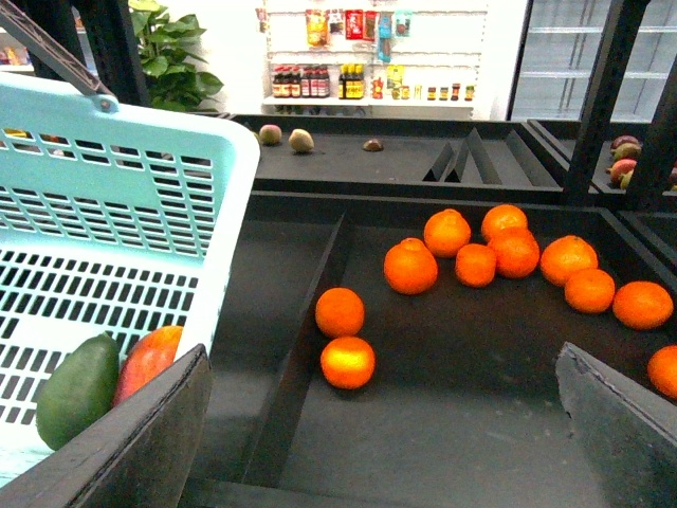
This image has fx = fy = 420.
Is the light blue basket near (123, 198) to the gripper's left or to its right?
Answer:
Left
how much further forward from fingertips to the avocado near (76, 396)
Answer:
13.8 centimeters
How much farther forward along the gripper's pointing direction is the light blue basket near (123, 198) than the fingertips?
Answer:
26.9 centimeters
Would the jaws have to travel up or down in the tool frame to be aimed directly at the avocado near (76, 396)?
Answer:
Down
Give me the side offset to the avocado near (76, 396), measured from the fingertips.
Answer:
20.1 centimeters to the left
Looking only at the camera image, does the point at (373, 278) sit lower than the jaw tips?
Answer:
No
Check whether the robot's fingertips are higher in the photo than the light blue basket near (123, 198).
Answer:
No
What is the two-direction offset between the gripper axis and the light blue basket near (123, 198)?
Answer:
19.9 centimeters to the left / 6.8 centimeters down
